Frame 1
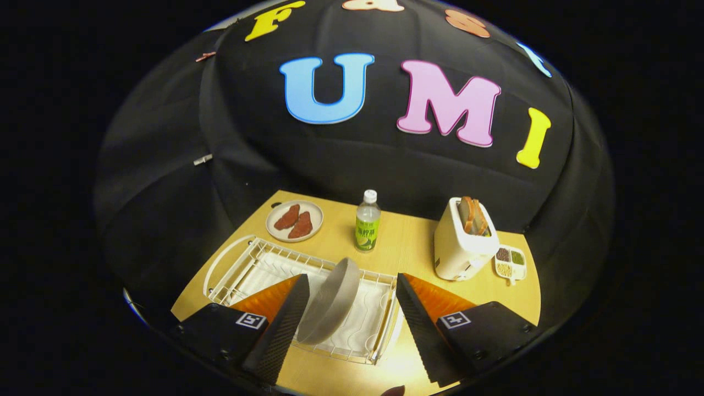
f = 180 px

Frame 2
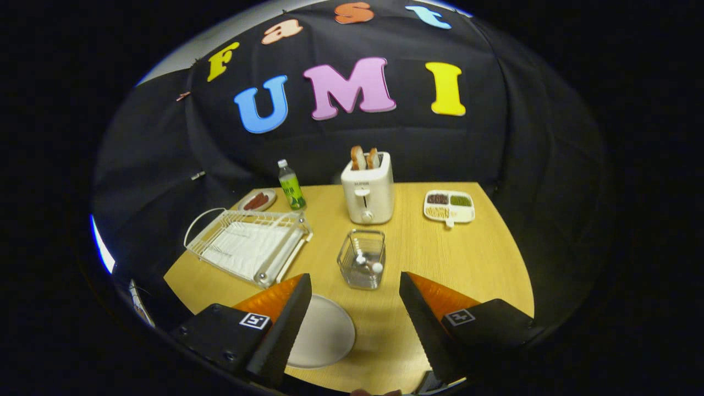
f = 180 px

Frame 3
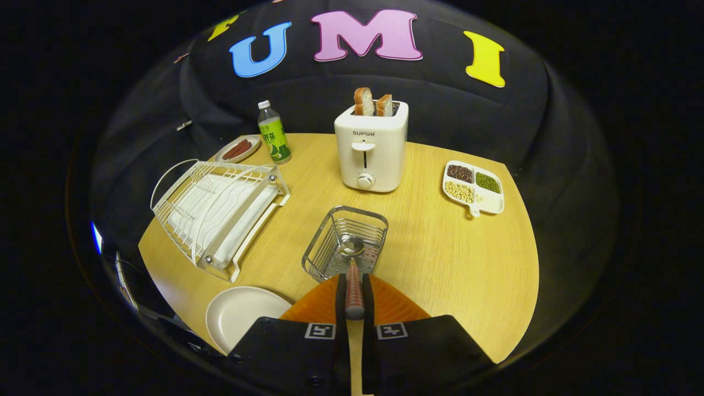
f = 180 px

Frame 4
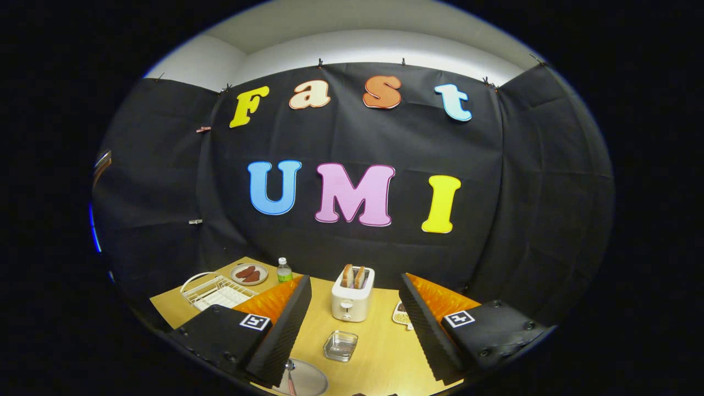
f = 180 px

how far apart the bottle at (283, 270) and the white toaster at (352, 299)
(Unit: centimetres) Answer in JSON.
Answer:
{"result_cm": 28.7}
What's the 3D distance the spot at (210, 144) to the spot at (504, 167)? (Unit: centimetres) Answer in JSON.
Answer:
{"result_cm": 183.5}
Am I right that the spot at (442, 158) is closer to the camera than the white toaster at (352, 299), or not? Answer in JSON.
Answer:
{"result": false}
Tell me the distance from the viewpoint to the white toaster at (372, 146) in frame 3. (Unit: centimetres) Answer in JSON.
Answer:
{"result_cm": 26.4}
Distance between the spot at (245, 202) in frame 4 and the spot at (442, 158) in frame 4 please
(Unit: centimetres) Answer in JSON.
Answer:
{"result_cm": 105.1}
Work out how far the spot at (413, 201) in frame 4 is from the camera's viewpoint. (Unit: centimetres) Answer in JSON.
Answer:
{"result_cm": 75.4}
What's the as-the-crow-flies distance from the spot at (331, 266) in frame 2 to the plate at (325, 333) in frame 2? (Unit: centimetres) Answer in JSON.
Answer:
{"result_cm": 18.0}
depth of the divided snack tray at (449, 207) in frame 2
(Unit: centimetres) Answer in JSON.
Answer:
{"result_cm": 45.7}
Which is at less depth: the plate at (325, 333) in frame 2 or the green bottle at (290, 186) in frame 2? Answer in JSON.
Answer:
{"result": "plate"}
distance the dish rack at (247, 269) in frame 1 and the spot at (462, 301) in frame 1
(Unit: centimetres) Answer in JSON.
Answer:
{"result_cm": 49.9}
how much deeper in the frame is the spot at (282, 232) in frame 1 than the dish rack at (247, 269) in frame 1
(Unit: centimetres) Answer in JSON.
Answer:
{"result_cm": 13.7}
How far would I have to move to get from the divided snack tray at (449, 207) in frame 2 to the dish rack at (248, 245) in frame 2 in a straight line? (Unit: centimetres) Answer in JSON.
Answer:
{"result_cm": 60.9}
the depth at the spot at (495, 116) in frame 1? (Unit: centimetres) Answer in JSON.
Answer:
{"result_cm": 39.2}
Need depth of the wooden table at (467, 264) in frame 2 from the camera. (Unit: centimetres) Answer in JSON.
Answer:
{"result_cm": 30.9}
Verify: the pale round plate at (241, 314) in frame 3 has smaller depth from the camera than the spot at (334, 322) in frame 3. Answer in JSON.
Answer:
{"result": false}
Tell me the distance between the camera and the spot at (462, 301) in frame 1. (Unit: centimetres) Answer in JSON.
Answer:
{"result_cm": 8.4}
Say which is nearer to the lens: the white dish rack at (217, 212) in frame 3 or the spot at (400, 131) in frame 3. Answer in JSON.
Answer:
{"result": "spot at (400, 131) in frame 3"}
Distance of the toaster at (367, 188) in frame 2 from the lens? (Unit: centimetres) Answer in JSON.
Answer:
{"result_cm": 42.3}
